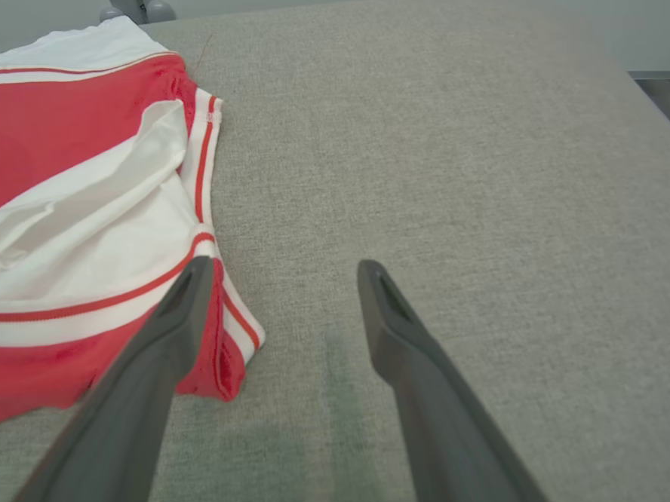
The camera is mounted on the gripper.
the spot at <238, 48> camera range - 10.0 in
the spot at <183, 328> ↔ the spot at <238, 48> distance - 9.5 in
the spot at <183, 328> depth value - 3.1 in
est. distance the spot at <648, 58> to the spot at <268, 500> - 36.1 in
